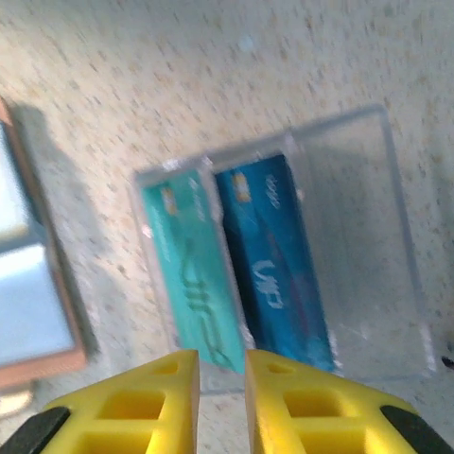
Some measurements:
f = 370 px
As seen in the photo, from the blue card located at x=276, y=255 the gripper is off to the left.
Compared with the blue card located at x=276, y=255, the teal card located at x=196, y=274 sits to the left in the photo.
